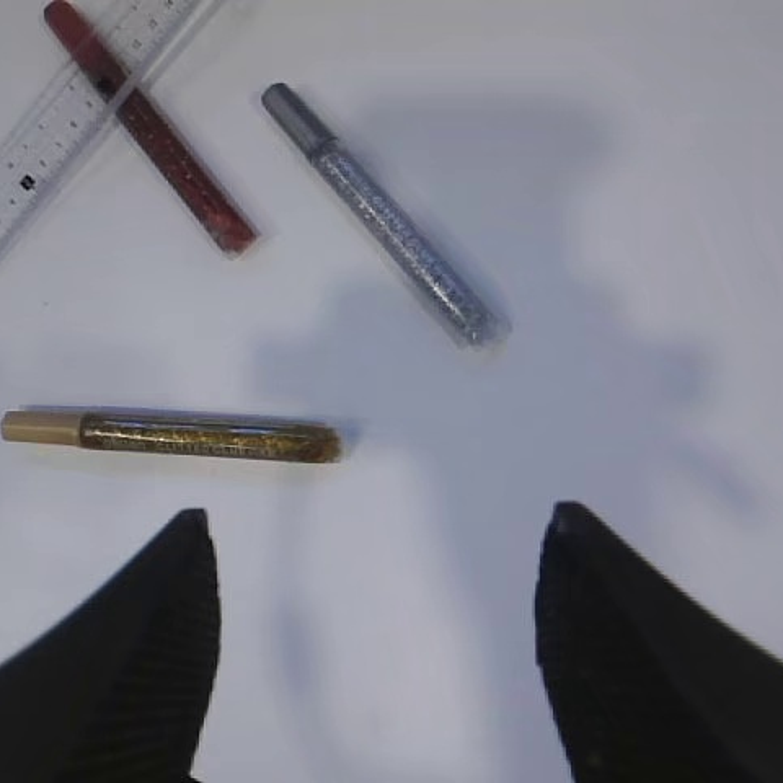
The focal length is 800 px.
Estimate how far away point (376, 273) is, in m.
0.308
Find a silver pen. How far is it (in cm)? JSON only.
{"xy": [472, 325], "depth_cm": 29.0}
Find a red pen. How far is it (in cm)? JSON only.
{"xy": [150, 129], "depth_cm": 31.4}
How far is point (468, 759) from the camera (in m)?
0.285
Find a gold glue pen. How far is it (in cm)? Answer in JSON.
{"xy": [201, 436], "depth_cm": 29.7}
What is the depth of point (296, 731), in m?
0.293
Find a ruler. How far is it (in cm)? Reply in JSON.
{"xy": [23, 175], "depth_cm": 32.3}
